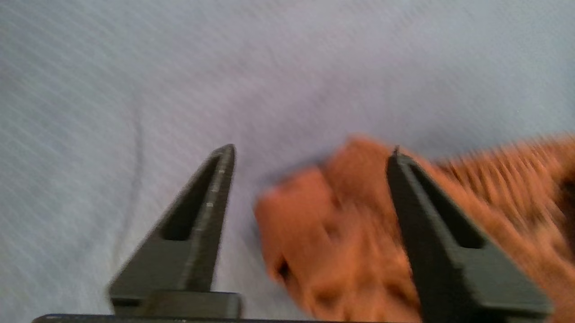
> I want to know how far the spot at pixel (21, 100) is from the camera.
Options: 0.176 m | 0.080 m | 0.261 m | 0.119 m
0.176 m
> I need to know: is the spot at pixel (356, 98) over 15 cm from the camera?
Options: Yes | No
Yes
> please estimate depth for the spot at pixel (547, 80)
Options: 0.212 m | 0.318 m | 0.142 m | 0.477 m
0.318 m
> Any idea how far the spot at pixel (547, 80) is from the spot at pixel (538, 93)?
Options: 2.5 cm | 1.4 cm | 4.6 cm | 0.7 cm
2.5 cm
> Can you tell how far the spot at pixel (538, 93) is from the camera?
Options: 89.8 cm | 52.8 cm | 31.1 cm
31.1 cm
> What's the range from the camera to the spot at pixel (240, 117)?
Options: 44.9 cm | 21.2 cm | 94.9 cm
21.2 cm
